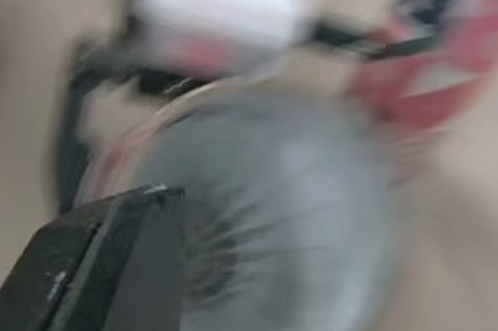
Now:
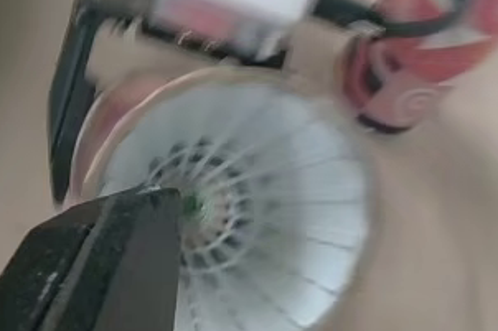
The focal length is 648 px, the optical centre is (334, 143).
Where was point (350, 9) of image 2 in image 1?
[337, 38]
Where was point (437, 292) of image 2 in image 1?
out of view
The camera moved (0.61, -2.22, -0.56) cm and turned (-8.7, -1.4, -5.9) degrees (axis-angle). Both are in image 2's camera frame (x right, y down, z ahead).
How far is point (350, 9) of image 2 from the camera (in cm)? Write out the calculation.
Same point in image 1: (337, 38)
Lens distortion: small
Corrected for the turn = (337, 38) rotated by (8.7, 1.4, 5.9) degrees = (370, -65)
Parallax in y = -65 - 9 = -74 px
Pixels from centre = -65 - 143 = -208 px
Depth = (focal length * move down - pixels from centre * move ahead) / parallax = (648 * (-2.22) - (-208) * (-0.56)) / (-74) = (-1438.56 - 116.48) / (-74) = -1555.04 / (-74) = 21.0 cm
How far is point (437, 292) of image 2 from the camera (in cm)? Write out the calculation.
Same point in image 1: out of view, so can't triangulate
Depth ≈ 33.5 cm
